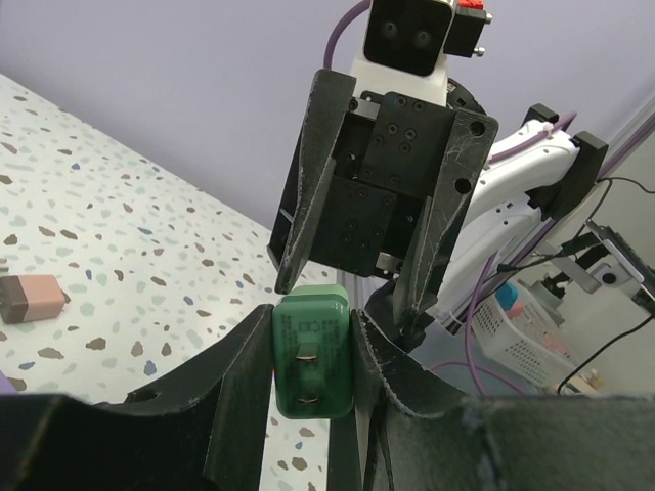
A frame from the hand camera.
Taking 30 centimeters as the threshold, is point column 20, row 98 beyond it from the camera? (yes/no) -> yes
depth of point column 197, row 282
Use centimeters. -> 55.4 centimeters
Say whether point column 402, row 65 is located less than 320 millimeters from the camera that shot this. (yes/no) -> yes
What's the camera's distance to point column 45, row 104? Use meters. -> 0.680 meters
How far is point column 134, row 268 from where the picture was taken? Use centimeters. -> 50.7 centimeters
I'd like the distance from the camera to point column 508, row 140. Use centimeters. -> 42.2 centimeters
